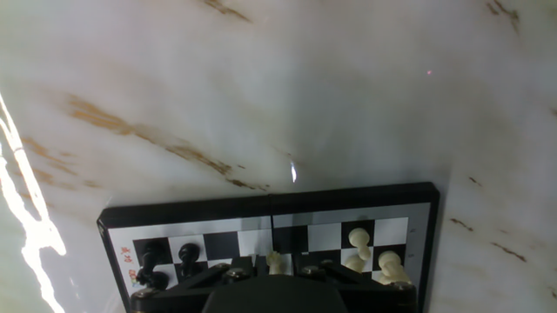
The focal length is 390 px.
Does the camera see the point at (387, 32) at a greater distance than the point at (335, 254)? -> No
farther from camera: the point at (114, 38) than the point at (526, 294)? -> No
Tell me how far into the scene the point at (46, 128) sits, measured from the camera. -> 9.0 inches
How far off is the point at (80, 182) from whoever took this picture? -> 9.6 inches
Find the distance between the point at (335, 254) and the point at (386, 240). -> 1.4 inches
